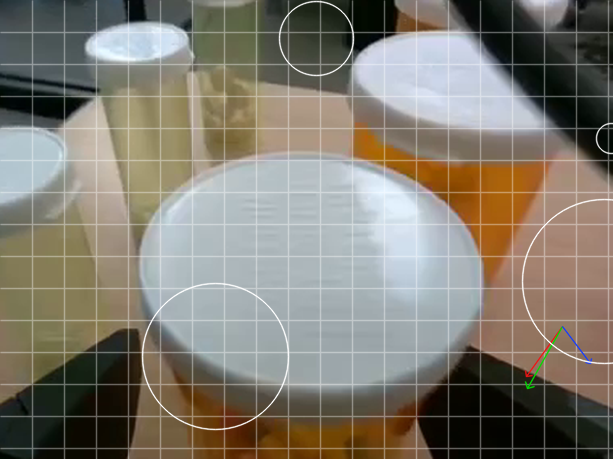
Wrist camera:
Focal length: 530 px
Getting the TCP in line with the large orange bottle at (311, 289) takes 0 centimetres right and 3 centimetres up.
